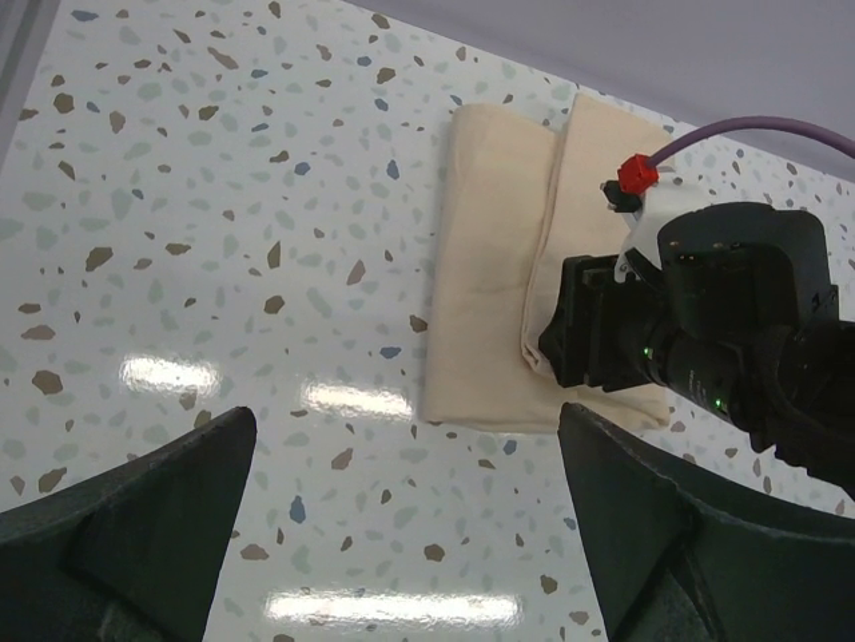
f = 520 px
**Where does the wrap located at column 488, row 266 sit laterally compared with the fingertips?**
5.9 centimeters to the right

